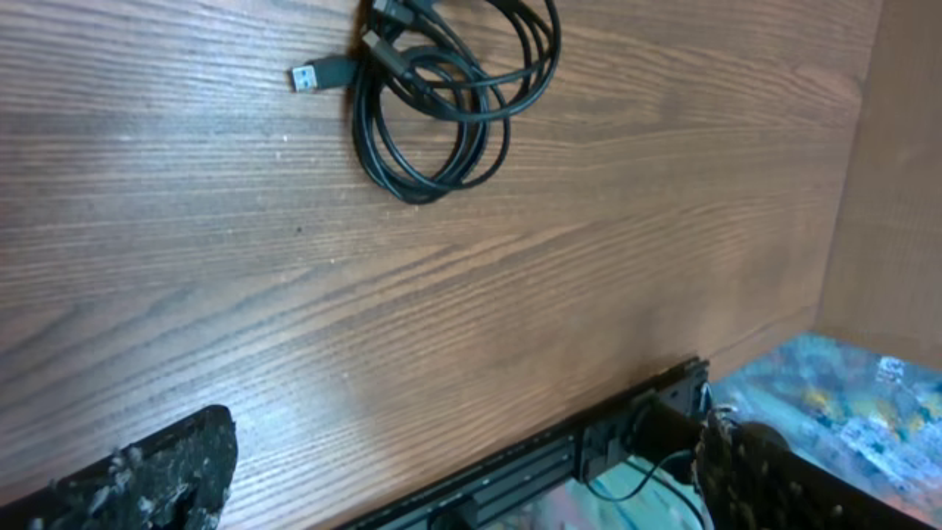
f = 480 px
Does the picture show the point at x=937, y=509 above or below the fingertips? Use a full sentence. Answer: The point at x=937, y=509 appears below the fingertips in the picture.
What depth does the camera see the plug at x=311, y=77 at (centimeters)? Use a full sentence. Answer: From where the picture was taken, the plug at x=311, y=77 is about 27.1 centimetres away.
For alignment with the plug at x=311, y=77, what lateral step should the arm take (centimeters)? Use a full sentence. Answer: In the left-right direction, the plug at x=311, y=77 is displaced from the claw by 9.2 centimetres to the left.
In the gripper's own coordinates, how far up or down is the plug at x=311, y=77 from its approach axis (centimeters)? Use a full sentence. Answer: Viewed through the wrist-mounted camera, the plug at x=311, y=77 is displaced vertically from the gripper's boresight by 4.9 centimetres up.
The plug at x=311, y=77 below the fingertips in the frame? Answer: No.
